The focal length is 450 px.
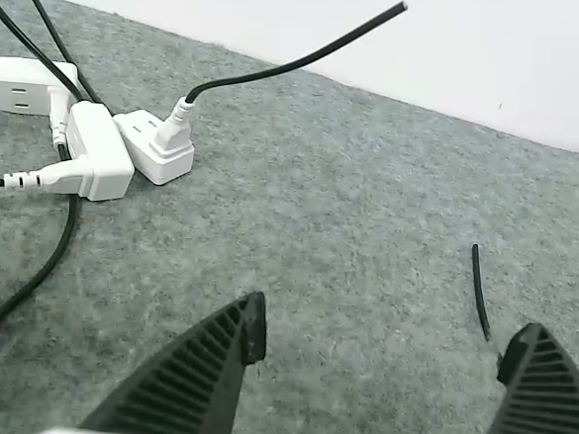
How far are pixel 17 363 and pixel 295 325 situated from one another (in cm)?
11.5

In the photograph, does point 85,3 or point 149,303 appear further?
point 85,3

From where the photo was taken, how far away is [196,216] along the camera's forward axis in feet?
0.806

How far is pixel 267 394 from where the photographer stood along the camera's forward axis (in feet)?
0.622

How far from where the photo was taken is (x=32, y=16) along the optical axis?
33.8 centimetres

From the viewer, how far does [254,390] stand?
0.189 metres

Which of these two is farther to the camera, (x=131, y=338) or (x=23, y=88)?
(x=23, y=88)

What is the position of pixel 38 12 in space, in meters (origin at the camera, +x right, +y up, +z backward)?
(-0.189, 0.154, -0.343)

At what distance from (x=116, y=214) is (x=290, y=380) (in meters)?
0.120

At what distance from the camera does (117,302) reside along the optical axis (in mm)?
198

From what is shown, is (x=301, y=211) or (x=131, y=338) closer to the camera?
(x=131, y=338)

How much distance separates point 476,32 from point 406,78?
6.7 centimetres

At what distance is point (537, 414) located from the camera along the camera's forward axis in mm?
85

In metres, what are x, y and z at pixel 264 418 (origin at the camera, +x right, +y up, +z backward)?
(-0.010, -0.082, -0.183)

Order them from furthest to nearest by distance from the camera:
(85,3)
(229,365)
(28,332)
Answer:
(85,3), (28,332), (229,365)

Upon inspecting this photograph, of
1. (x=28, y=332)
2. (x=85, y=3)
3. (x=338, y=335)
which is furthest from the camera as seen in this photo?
(x=85, y=3)

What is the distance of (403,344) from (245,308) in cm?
13.4

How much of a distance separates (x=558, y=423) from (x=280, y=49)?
370 millimetres

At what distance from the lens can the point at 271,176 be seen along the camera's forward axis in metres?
0.287

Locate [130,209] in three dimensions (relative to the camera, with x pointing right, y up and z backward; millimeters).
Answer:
(-83, 4, -236)

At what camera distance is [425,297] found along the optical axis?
0.254m

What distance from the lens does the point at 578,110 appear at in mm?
417

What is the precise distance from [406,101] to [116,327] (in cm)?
33.8
